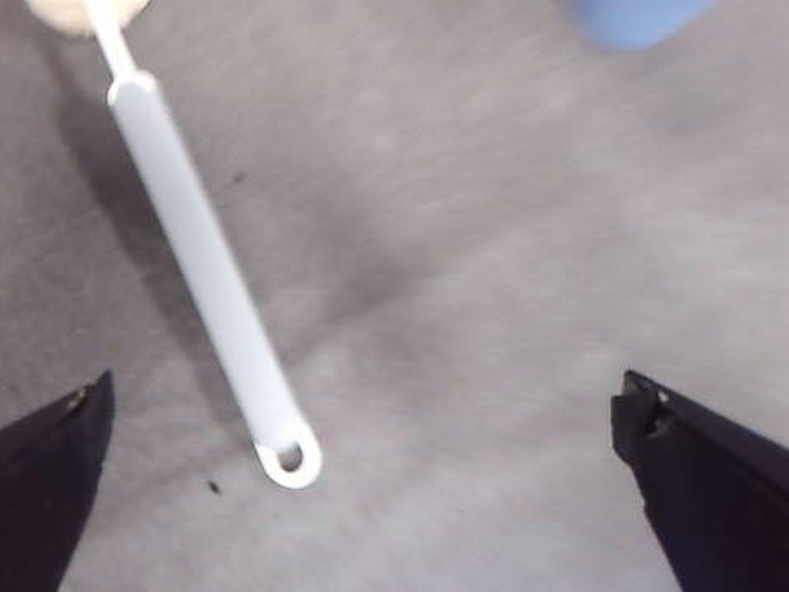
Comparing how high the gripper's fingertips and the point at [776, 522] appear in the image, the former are higher.
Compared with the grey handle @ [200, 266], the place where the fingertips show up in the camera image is lower.
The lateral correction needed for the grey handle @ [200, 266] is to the left.
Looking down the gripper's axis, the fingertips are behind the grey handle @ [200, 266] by 5 inches.
